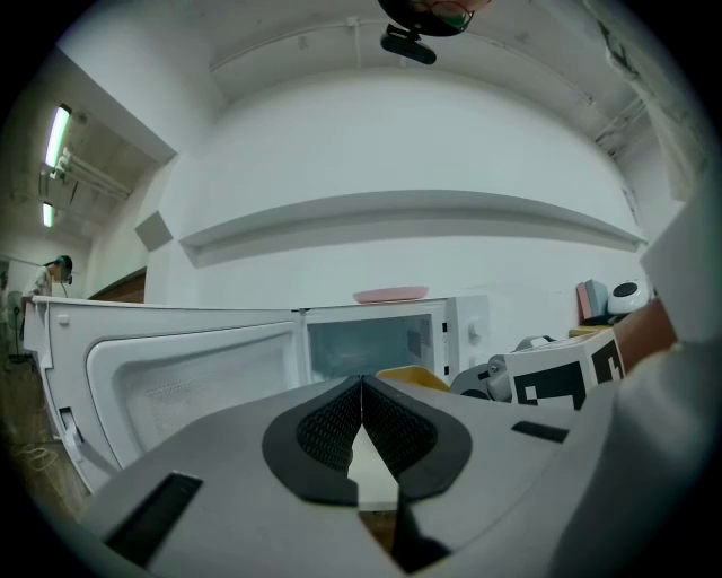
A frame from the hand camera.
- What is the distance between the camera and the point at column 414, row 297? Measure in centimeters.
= 46.2
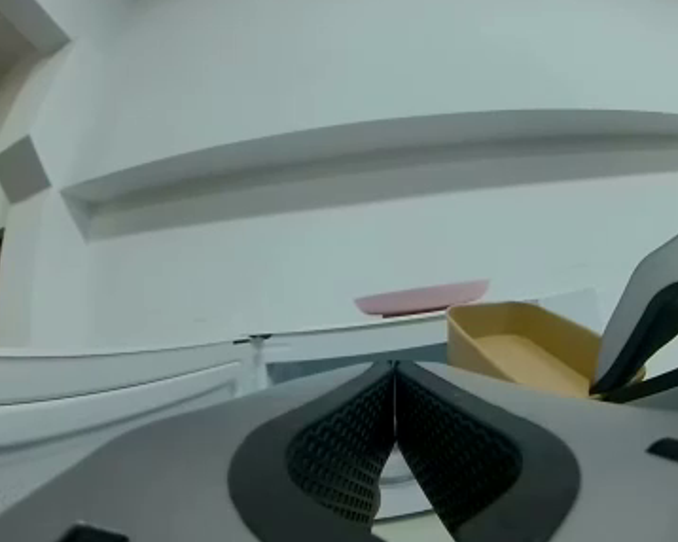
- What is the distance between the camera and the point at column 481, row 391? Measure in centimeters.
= 7.8
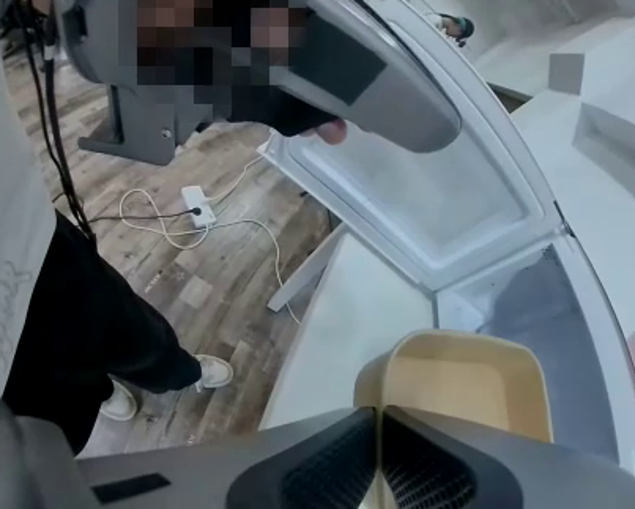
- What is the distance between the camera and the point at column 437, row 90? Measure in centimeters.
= 7.6
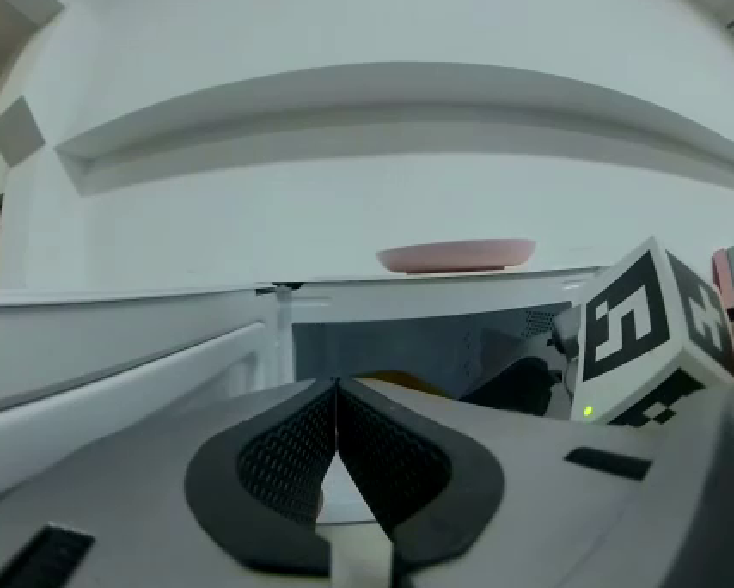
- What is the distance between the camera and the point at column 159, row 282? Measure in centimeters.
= 62.6
